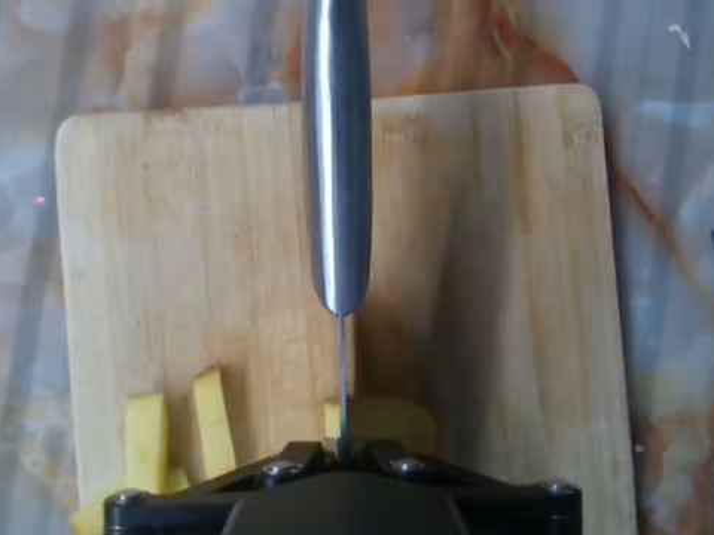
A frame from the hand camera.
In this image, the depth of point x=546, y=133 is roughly 29.5 cm.
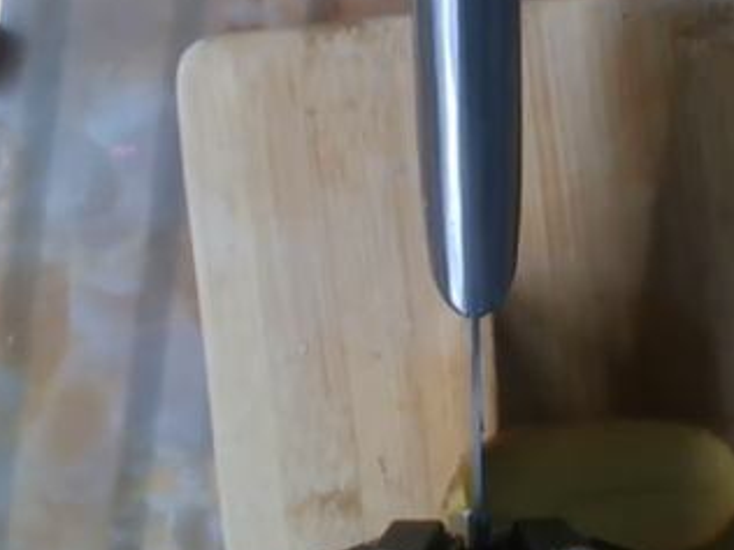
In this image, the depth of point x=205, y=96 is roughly 29.0 cm.
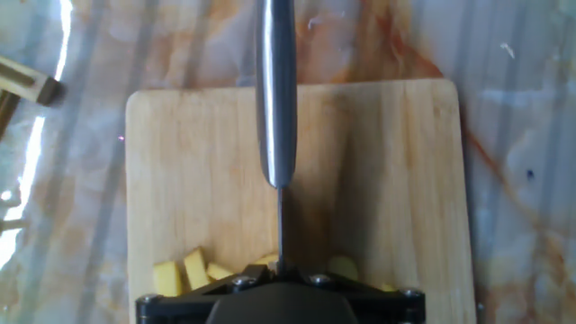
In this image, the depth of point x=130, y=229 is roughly 27.7 cm.
